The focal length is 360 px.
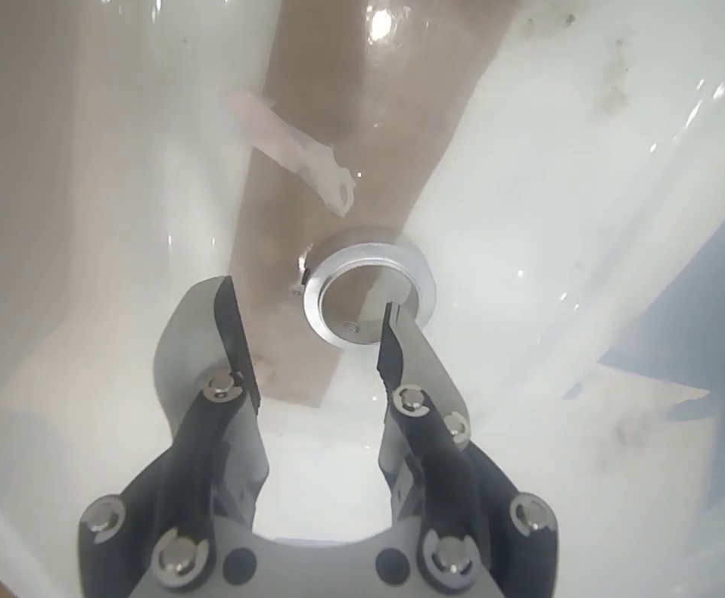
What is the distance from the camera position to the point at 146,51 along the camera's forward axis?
100 millimetres

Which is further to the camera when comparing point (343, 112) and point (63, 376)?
point (63, 376)

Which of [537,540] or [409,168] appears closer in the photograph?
[537,540]

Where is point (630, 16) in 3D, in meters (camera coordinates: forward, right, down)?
(0.105, 0.076, -0.080)

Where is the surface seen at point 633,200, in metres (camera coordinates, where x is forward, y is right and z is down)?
(0.136, 0.096, -0.035)

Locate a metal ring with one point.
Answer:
[374,253]

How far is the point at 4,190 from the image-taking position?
11.0cm

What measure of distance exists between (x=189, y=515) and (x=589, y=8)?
159 millimetres

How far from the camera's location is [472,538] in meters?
0.06

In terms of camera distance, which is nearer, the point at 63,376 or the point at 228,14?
the point at 228,14

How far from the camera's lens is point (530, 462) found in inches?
8.90

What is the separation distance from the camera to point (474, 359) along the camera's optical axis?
17.6 centimetres

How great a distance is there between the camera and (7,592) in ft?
0.99

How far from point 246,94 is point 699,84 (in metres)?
0.14

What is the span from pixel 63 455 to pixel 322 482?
0.565ft

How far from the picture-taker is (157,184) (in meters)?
0.12

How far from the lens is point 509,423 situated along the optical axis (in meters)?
0.20

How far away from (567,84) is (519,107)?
0.049 feet
